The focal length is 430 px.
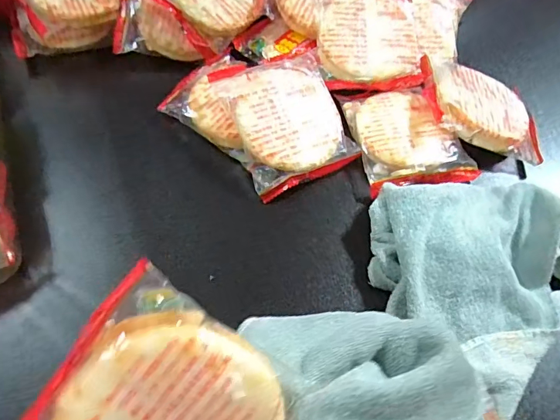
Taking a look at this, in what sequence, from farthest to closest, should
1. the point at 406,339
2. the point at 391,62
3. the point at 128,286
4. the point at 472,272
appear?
the point at 391,62
the point at 472,272
the point at 406,339
the point at 128,286

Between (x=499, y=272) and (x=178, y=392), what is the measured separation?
0.208 m

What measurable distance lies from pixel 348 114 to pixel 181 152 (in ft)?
0.450

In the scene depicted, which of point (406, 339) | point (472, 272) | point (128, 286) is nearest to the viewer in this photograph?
point (128, 286)

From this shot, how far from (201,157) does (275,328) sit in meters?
0.170

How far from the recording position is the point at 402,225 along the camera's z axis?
271mm

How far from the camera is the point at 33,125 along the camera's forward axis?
0.342 metres

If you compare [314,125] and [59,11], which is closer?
[314,125]

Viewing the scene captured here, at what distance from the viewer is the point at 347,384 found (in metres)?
0.165

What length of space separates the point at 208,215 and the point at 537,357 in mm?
227

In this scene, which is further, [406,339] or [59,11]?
[59,11]

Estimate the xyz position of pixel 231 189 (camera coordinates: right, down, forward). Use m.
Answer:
(-0.037, -0.015, 0.327)

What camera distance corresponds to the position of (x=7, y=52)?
387mm

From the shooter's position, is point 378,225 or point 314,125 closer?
point 378,225

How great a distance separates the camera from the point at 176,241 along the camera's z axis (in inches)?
11.82

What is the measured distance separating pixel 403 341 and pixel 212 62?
288 millimetres

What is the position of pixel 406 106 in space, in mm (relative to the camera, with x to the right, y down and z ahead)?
(102, -83, 349)

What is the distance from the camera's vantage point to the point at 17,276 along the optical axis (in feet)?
0.900

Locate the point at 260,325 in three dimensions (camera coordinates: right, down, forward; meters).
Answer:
(-0.010, 0.058, 0.218)

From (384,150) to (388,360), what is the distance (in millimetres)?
178

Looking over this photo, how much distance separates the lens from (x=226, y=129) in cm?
32.8

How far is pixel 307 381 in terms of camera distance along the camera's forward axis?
0.582 ft

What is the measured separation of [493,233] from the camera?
0.894 feet
